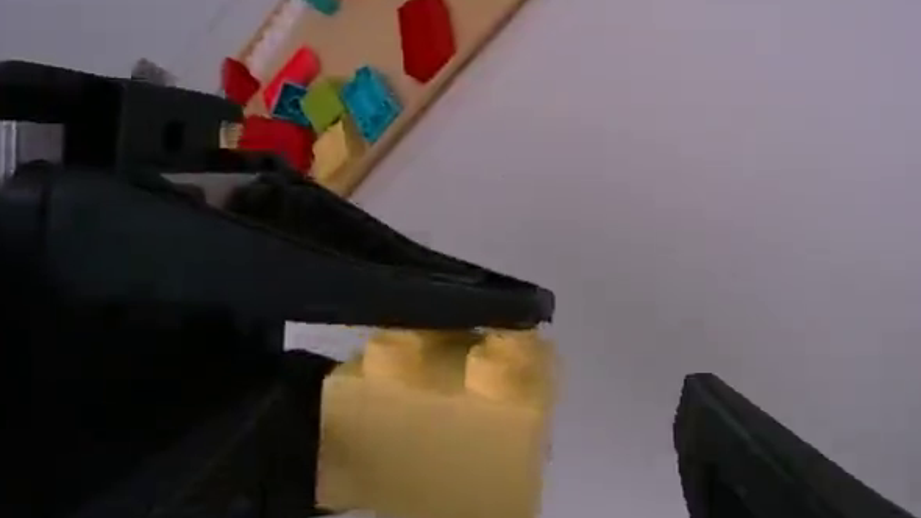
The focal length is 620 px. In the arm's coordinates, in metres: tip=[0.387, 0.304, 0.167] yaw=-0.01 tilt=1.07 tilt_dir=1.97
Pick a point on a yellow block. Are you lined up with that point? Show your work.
Yellow block: pixel (431, 451)
Spot straight below the gripper: (487, 410)
Gap right in the image ~ -0.003 m
Gap up in the image ~ -0.006 m
Image right, in the arm's axes = (cos(yaw), sin(yaw)) = (cos(-0.01), sin(-0.01)) = (1.000, -0.010)
Image up, in the arm's axes = (-sin(yaw), cos(yaw)) = (0.010, 1.000)
Move = gap right * image right + gap up * image up = -0.003 * (1.000, -0.010) + (-0.006) * (0.010, 1.000) = (-0.003, -0.006) m
New position = tip + move = (0.387, 0.304) + (-0.003, -0.006) = (0.384, 0.298) m
Length of the move = sqrt((-0.003)**2 + (-0.006)**2) = 0.007 m
Lined up (within 0.02 m)? 0.007 < 0.02, so yes
